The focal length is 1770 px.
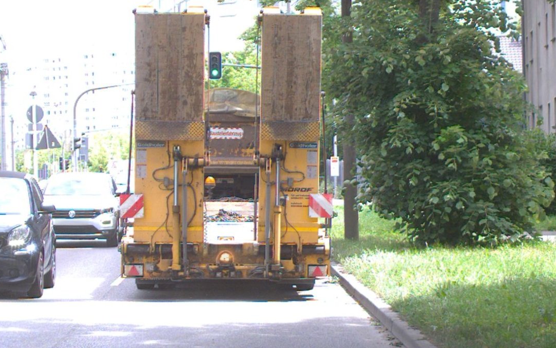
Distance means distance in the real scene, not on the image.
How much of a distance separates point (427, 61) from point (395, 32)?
735 millimetres

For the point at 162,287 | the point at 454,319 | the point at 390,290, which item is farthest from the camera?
the point at 162,287

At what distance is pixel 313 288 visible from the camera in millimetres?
22818

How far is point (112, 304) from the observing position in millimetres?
20473

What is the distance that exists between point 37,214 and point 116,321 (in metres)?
4.00

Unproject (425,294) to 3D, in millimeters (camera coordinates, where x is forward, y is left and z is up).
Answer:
(18968, -1581, -1287)

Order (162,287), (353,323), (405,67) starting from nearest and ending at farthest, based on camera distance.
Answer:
(353,323) → (162,287) → (405,67)

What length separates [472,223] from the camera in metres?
29.9

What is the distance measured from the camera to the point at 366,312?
64.6 ft

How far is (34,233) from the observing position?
71.6 feet

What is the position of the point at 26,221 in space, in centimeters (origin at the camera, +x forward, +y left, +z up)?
(2175, 310, -58)

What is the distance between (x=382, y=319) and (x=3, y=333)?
4.14 meters

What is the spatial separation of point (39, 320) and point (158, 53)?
13.0 ft

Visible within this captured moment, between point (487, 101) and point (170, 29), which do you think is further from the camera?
point (487, 101)

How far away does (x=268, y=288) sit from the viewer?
2357 centimetres

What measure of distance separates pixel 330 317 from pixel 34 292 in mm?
5040

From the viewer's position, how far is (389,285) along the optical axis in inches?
845

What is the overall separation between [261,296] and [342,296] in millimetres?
1015

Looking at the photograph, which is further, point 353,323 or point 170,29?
point 170,29

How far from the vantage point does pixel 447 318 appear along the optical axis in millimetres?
15890

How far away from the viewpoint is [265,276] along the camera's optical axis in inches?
825

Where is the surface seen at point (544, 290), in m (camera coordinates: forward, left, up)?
(18.37, -2.76, -1.20)

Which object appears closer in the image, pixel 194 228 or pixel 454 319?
pixel 454 319
